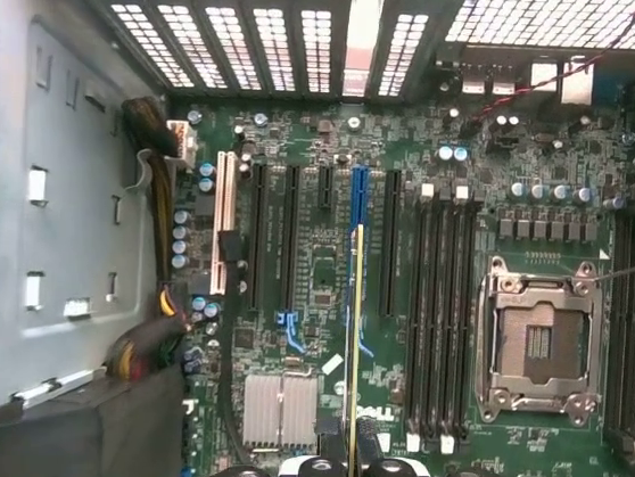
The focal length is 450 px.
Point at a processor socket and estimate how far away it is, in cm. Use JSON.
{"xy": [539, 321], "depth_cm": 27.5}
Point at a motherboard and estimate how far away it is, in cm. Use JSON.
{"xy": [521, 361], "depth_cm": 27.5}
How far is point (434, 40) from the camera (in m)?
0.20
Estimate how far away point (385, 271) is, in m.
0.27
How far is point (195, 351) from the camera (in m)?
0.28
